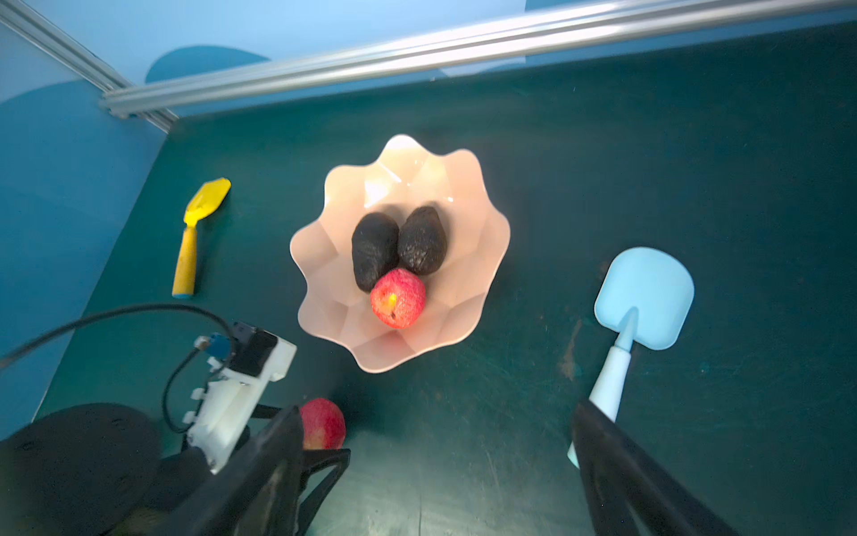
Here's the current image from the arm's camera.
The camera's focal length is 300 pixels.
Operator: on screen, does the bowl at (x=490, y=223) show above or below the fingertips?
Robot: above
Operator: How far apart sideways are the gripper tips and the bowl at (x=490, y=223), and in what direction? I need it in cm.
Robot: right by 6.3
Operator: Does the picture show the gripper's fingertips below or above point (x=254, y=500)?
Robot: above
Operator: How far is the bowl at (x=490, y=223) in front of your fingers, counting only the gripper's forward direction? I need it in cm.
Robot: 24.5
